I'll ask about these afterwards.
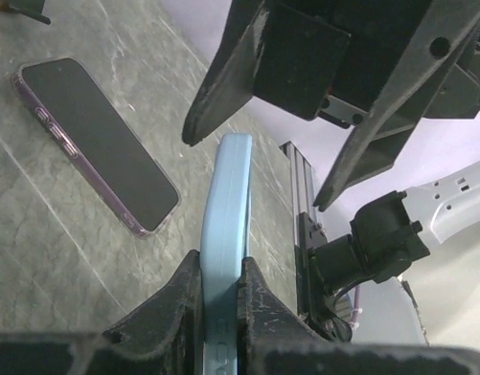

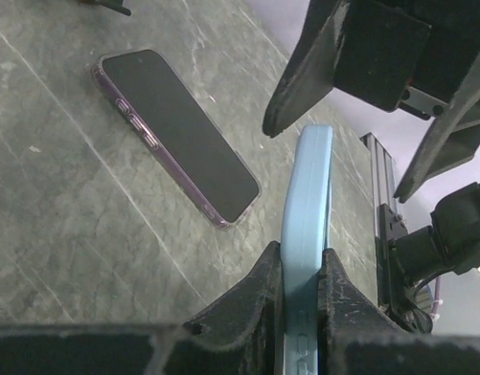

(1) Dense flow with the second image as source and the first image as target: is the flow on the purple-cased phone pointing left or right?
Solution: Left.
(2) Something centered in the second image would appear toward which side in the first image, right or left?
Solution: Left.
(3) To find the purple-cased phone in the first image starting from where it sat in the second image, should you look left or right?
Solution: Left.
